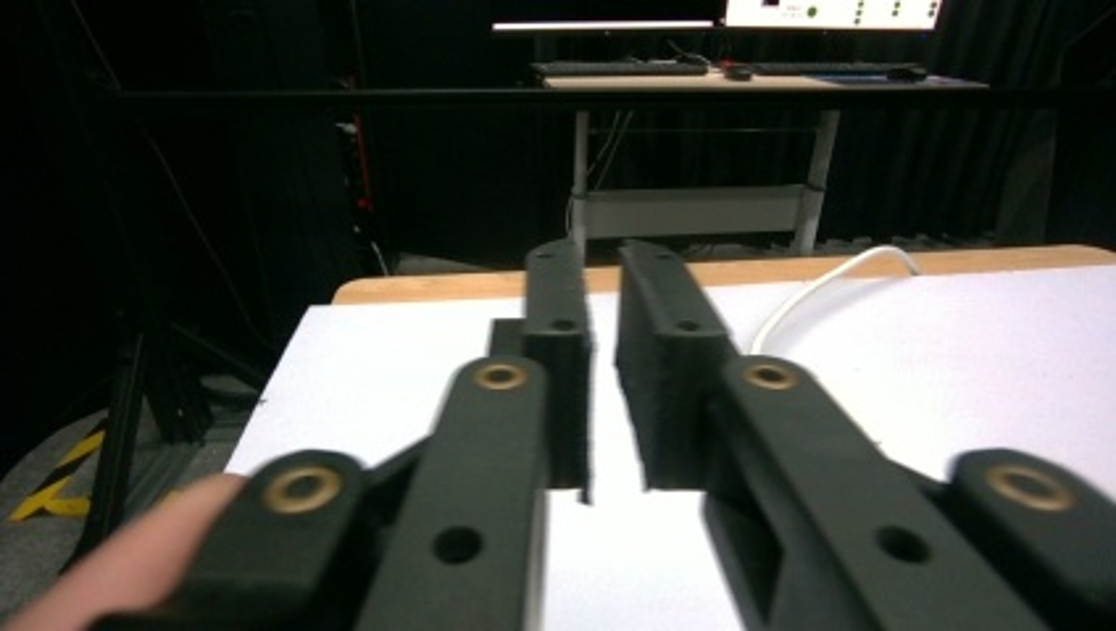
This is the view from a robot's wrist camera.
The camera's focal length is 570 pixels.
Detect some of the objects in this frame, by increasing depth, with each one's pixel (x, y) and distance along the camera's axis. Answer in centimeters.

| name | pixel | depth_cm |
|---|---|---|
| computer desk | [1014, 348] | 39.3 |
| black computer mouse | [740, 72] | 138.2 |
| black computer mouse | [904, 72] | 141.1 |
| black keyboard | [556, 67] | 147.7 |
| black keyboard | [793, 67] | 155.5 |
| computer desk | [596, 214] | 193.1 |

